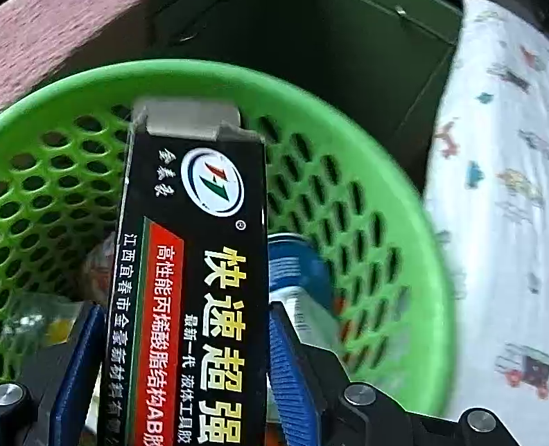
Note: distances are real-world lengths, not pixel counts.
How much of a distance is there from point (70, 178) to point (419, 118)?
649 millimetres

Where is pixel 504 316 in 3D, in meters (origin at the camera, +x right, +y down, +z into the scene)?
(0.144, 0.057, 0.231)

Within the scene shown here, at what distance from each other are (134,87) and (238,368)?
187mm

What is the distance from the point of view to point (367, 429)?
0.07m

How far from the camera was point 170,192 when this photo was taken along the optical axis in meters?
0.12

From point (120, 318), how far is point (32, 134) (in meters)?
0.16

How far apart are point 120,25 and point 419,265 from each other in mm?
276

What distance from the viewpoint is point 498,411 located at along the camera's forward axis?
20.1 centimetres

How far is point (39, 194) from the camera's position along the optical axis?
0.771 feet

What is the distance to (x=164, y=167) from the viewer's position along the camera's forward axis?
0.12 metres

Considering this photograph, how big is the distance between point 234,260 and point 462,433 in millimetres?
75

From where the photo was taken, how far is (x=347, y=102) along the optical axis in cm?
77.4

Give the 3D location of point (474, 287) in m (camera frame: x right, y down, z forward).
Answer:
(0.123, 0.039, 0.238)

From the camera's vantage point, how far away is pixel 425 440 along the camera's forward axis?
75mm

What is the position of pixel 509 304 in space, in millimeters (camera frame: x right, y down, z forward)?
(149, 51, 236)

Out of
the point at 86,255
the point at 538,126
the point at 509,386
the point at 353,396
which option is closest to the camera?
the point at 353,396

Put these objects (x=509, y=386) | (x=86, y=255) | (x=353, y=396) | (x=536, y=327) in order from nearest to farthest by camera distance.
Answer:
(x=353, y=396) → (x=509, y=386) → (x=536, y=327) → (x=86, y=255)

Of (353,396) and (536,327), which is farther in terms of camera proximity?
(536,327)

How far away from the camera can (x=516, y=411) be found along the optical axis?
0.20m

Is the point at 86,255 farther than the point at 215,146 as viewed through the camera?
Yes

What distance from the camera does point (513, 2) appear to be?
55.5 cm

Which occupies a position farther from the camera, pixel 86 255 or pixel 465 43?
pixel 465 43

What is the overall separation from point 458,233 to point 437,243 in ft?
0.21
